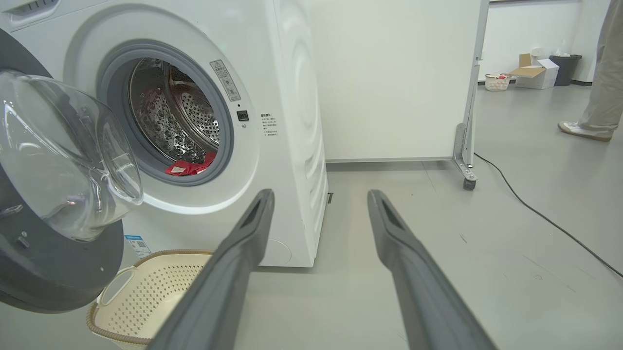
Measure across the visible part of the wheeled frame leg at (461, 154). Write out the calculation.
Real size: about 23.4 cm
Endpoints: (456, 130), (469, 189)
Apparent size = sqrt((469 - 456)^2 + (189 - 130)^2) = 60 px
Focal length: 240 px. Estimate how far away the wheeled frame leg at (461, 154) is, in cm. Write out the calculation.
Depth = focal length * real size / apparent size = 240 * 23.4 / 60 = 93.6 cm
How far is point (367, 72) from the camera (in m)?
0.876
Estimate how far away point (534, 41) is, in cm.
211.0
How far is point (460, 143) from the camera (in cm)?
93.7
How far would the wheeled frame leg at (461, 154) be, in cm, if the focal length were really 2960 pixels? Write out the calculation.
Depth = focal length * real size / apparent size = 2960 * 23.4 / 60 = 1154.4 cm
